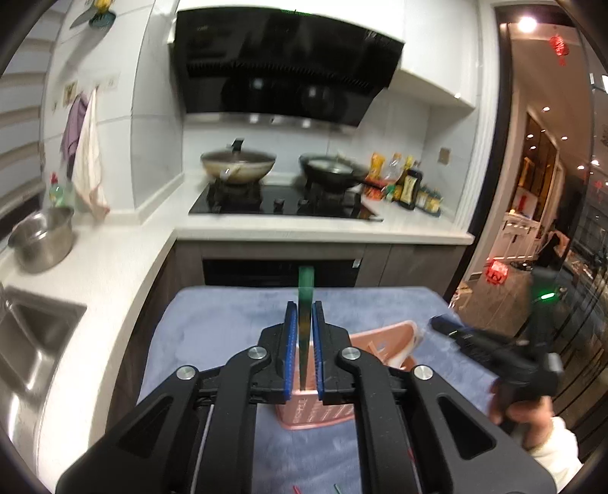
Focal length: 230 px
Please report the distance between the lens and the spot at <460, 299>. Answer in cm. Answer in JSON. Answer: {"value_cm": 159.9}
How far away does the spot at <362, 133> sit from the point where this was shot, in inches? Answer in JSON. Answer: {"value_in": 47.3}
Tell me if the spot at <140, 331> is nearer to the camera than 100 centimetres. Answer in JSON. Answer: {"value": true}
